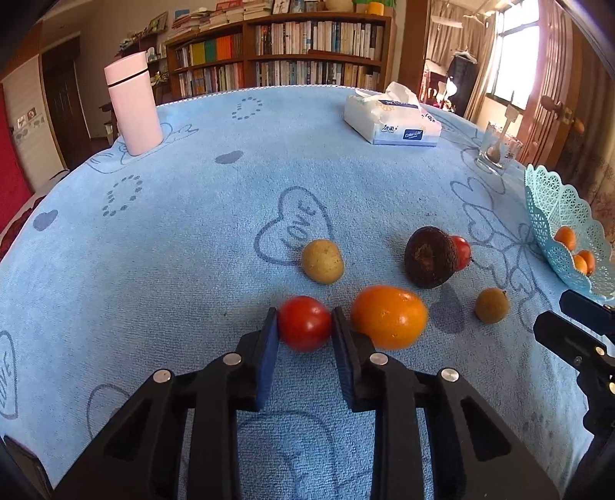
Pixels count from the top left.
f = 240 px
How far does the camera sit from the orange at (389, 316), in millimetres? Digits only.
101
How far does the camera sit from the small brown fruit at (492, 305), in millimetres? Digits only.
118
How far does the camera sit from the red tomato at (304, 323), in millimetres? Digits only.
105
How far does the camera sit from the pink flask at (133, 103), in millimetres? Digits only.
210
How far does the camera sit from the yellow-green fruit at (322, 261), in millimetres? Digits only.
135
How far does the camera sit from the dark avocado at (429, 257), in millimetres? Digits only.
138
